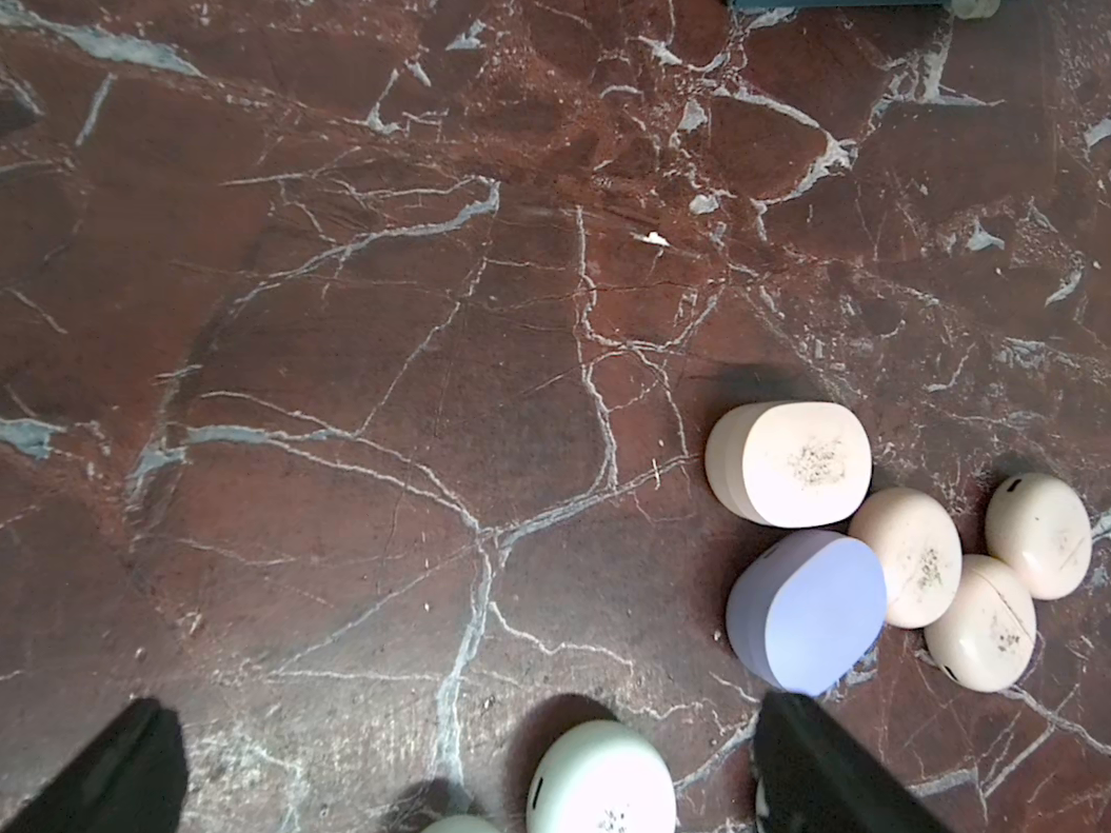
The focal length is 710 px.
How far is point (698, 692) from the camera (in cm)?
25.5
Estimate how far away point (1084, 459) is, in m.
0.34
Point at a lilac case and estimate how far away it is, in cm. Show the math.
Location: (810, 600)
Edges: (749, 667), (868, 548)
Apparent size = sqrt((868 - 749)**2 + (667 - 548)**2) = 168 px
Real size ~ 6.0 cm
Depth = focal length * real size / apparent size = 710 * 6.0 / 168 = 25.4 cm
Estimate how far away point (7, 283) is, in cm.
18.7
